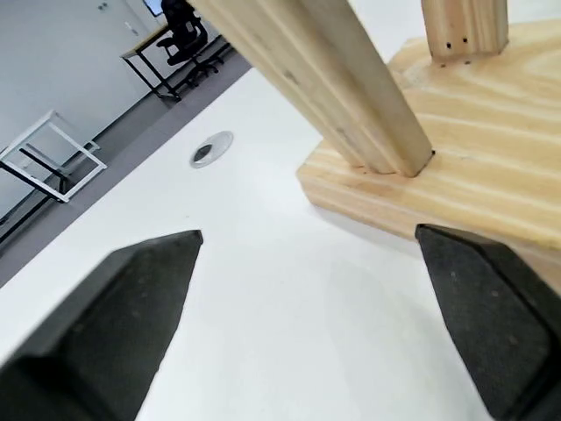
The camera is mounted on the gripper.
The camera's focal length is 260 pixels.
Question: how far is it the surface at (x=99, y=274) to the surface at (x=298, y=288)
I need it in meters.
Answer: ~0.116 m

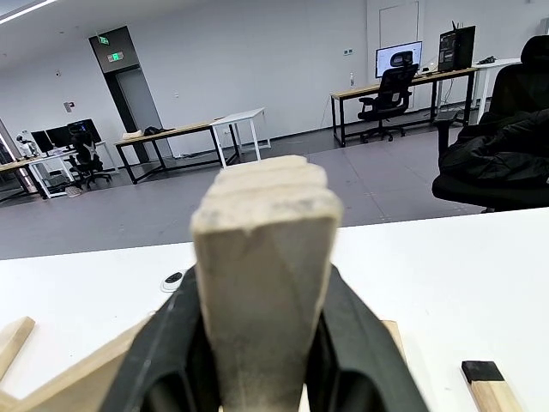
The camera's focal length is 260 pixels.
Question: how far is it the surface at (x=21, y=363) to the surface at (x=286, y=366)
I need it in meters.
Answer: ~0.421 m

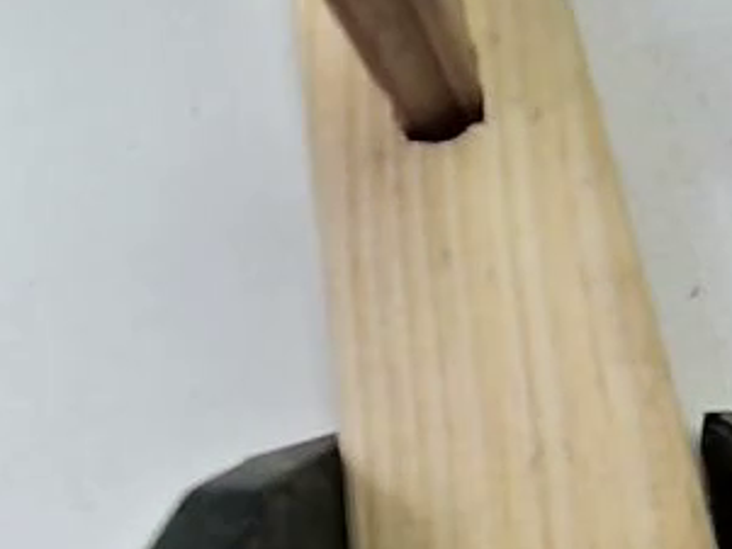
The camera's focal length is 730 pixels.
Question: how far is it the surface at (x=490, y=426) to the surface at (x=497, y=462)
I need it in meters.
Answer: ~0.004 m

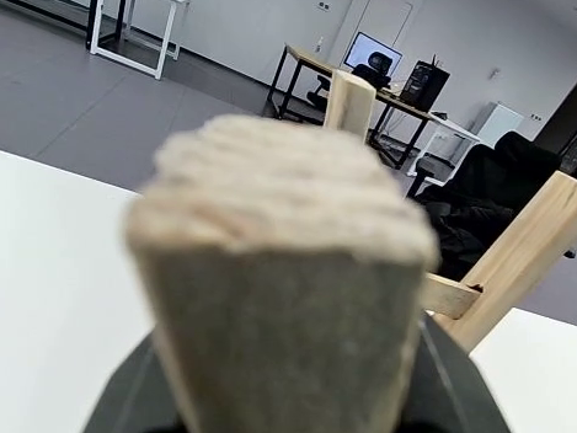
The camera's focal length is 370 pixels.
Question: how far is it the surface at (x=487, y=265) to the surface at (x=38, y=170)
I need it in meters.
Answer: ~0.483 m

